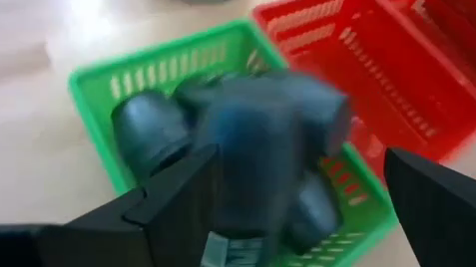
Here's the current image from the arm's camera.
Where's the grey tube seen at (x=250, y=144) relative to the claw, left or right? Return JSON. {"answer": "left"}
Report the distance the grey tube seen at (x=250, y=144) lies ahead of the fingertips along the gripper's heading. Give it in millimetres. Return JSON. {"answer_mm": 16}
